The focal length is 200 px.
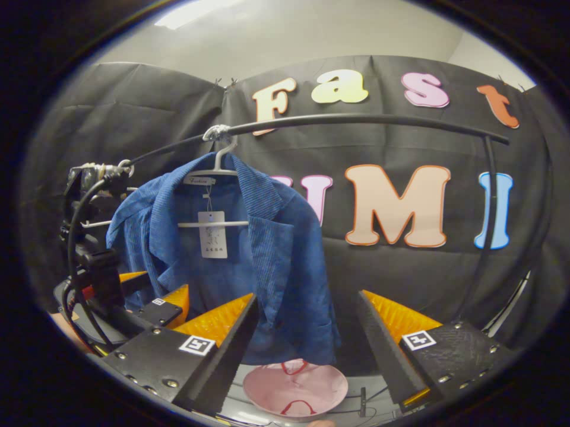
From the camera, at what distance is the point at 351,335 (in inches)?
23.77

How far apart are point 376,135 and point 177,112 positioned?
0.891 metres

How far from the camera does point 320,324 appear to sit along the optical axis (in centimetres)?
37.2

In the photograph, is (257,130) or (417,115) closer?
(257,130)

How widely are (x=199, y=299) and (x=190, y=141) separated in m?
0.345

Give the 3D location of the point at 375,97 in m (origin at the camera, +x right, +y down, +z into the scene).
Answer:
(0.326, -0.508, 0.531)

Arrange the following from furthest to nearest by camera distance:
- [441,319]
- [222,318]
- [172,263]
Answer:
[441,319], [172,263], [222,318]

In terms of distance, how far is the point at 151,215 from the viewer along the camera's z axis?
24.5 cm

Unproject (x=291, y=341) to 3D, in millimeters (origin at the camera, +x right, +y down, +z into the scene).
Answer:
(5, 405, 416)

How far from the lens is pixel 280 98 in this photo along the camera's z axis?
74.5 centimetres

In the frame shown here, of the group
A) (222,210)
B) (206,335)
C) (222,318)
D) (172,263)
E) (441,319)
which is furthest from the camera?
(441,319)

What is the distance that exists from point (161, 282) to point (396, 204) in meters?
0.646

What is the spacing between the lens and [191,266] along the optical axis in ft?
0.996

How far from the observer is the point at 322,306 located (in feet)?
1.207

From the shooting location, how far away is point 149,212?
0.252 meters

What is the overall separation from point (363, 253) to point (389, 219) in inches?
6.30

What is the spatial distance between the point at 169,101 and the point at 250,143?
529 mm

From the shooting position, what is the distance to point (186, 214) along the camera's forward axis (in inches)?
11.87

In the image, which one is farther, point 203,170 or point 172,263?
point 203,170

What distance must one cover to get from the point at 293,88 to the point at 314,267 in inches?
33.85

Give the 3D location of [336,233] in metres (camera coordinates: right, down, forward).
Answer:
(0.180, 0.079, 0.647)

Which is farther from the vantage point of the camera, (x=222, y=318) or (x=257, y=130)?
(x=257, y=130)

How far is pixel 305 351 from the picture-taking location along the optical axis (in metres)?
0.396
